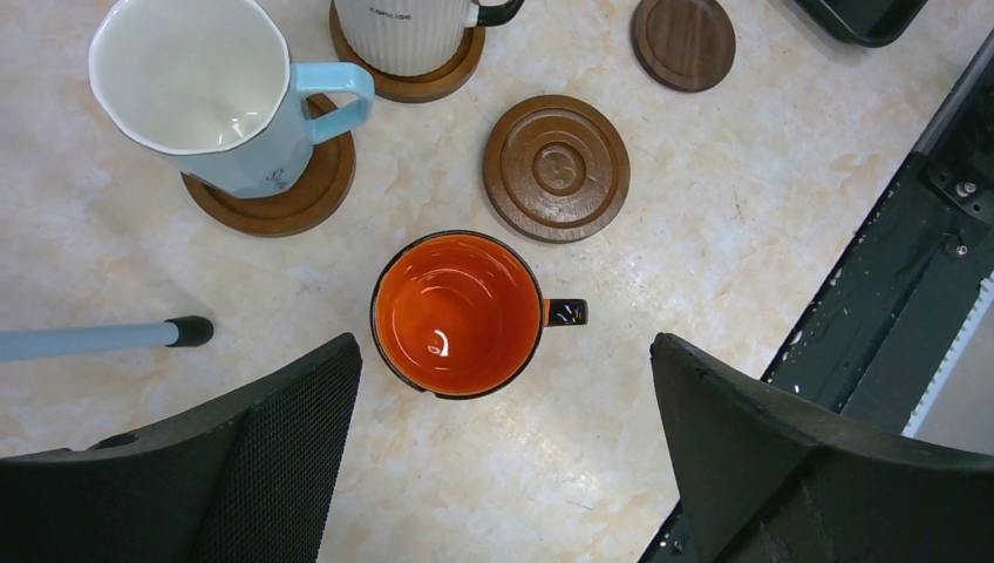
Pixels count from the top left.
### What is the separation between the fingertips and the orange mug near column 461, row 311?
19cm

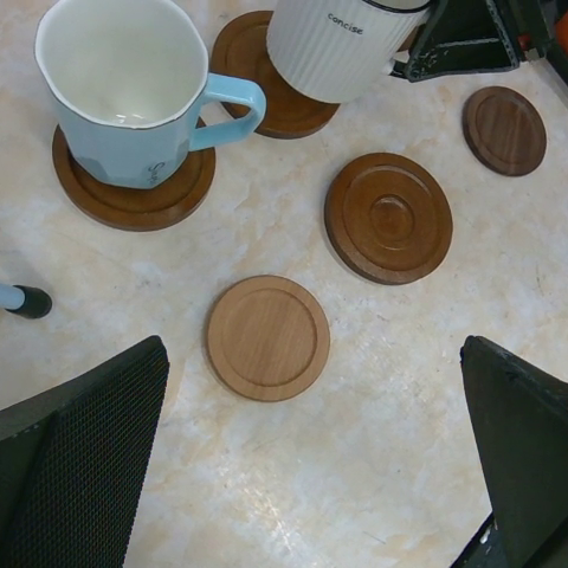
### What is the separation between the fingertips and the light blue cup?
24cm

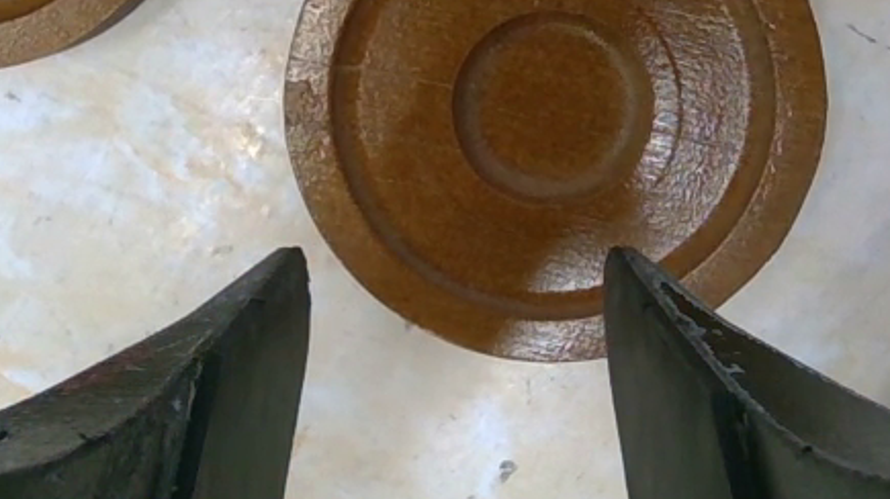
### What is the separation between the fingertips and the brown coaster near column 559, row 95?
5cm

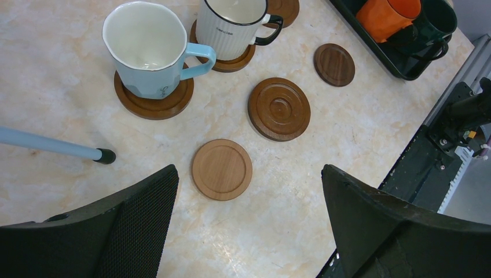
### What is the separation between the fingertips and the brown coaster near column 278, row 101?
29cm

